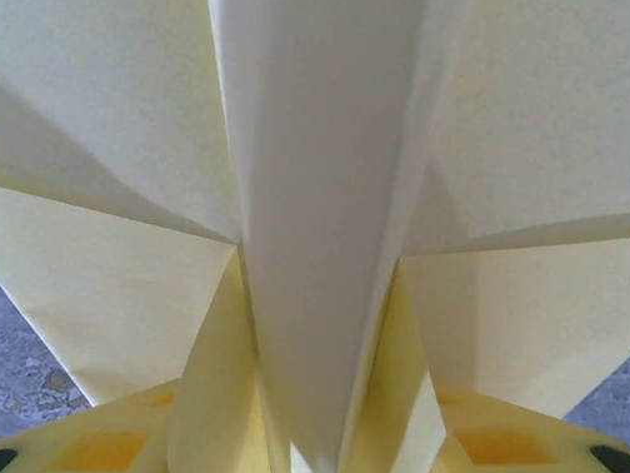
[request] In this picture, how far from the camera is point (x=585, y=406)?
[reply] 9.6 cm.
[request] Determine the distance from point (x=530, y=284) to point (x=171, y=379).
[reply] 6.5 cm.
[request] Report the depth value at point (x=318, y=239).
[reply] 7.9 cm.
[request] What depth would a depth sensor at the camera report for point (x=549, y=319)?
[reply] 8.5 cm.
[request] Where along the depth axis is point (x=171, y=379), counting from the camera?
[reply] 9.1 cm.
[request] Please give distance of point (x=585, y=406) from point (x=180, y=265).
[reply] 8.0 cm.
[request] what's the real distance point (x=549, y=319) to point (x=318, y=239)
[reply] 4.2 cm.
